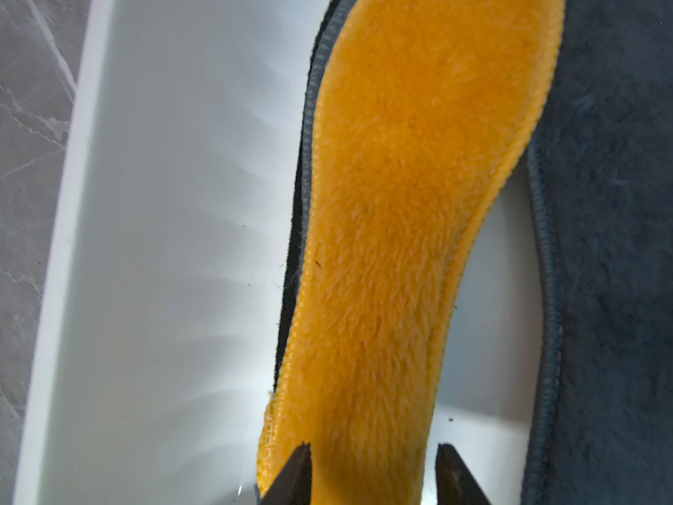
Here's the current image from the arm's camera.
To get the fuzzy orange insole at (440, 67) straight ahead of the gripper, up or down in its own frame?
Up
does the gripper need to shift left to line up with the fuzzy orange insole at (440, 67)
No
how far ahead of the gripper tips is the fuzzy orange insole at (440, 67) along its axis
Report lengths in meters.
0.06 m
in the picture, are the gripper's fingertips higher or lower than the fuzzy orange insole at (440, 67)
Lower
